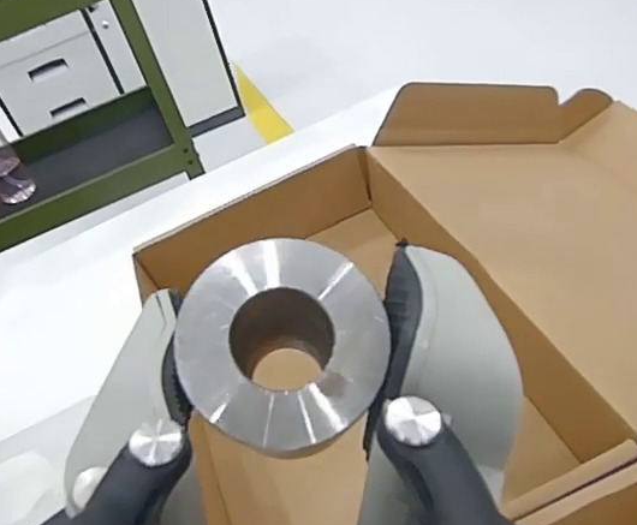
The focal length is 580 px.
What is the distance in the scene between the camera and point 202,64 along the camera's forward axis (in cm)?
194.9

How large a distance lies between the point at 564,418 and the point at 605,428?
0.120 feet

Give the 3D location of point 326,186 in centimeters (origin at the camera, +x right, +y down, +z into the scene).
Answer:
(0.2, -6.4, 49.6)

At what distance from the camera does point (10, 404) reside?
1.575ft

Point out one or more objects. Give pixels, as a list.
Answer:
- metal ring (278,342)

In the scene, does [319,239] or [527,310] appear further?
[319,239]

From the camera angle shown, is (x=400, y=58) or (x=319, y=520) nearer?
(x=319, y=520)

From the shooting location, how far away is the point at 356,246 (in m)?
0.491

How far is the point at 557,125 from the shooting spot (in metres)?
0.537

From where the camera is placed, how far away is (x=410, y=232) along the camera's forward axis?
44.9 cm

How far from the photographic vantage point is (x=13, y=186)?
111.9cm

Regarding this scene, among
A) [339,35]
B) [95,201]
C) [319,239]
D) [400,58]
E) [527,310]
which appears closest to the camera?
[527,310]

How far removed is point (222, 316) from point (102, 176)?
0.993 m

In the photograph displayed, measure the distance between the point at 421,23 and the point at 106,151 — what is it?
5.162 feet

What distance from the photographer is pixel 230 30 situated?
2.744 m

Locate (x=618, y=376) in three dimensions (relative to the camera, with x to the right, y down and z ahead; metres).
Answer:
(0.147, 0.057, 0.283)

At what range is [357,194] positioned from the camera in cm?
51.0

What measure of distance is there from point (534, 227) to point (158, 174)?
0.793 metres
